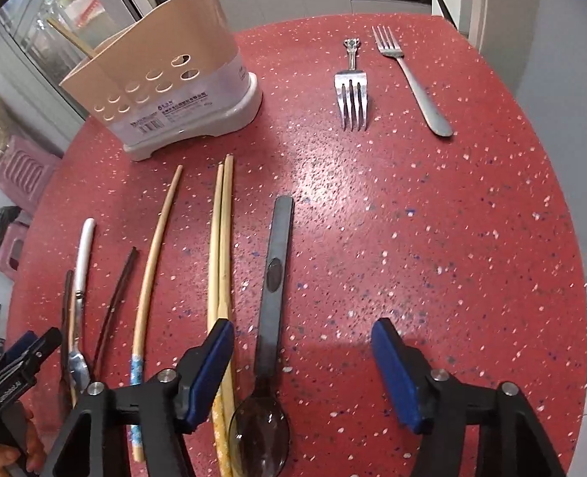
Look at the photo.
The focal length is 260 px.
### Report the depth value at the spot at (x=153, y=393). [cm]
The camera sees the spot at (x=153, y=393) at a depth of 6.3 cm.

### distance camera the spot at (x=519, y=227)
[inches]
The spot at (x=519, y=227) has a depth from the camera of 4.7 in.

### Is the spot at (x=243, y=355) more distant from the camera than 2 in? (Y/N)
Y

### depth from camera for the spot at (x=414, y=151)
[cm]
In this image, the depth of the spot at (x=414, y=151) is roughly 16.1 cm.

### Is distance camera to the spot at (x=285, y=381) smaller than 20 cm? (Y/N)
Y

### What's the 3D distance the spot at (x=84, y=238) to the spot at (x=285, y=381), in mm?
The spot at (x=84, y=238) and the spot at (x=285, y=381) are 238 mm apart.

